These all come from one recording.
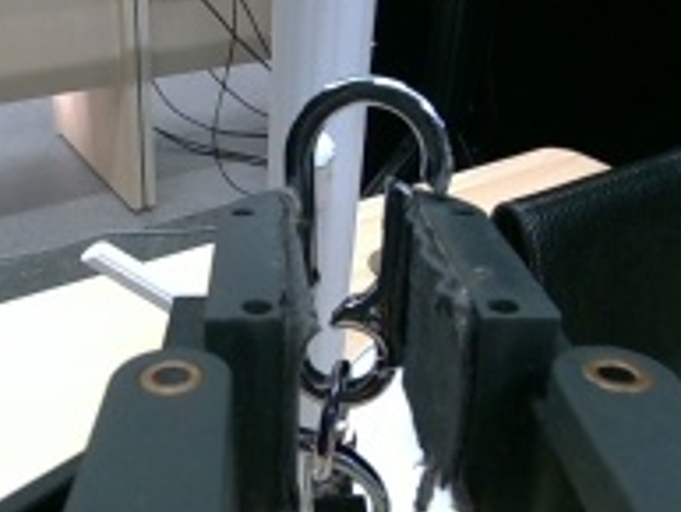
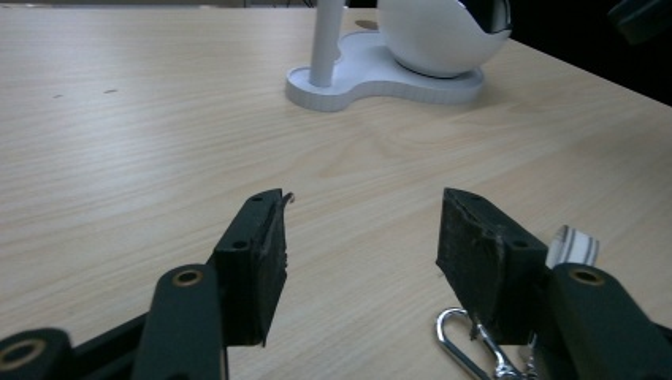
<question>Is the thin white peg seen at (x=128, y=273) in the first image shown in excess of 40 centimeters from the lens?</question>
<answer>Nope.</answer>
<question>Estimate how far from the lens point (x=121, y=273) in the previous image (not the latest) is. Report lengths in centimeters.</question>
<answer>Approximately 18.0 centimeters.</answer>
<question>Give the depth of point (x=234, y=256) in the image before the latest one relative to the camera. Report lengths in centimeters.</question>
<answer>Approximately 8.9 centimeters.</answer>
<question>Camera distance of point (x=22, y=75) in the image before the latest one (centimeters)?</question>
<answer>Approximately 138.0 centimeters.</answer>
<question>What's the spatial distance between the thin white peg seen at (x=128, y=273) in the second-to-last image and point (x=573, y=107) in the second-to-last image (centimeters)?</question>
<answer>Approximately 121.8 centimeters.</answer>
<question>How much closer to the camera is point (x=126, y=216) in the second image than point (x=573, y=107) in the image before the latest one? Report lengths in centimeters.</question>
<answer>111.6 centimeters.</answer>
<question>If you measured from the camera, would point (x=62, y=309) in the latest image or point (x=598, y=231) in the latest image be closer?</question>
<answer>Point (x=62, y=309) in the latest image.</answer>
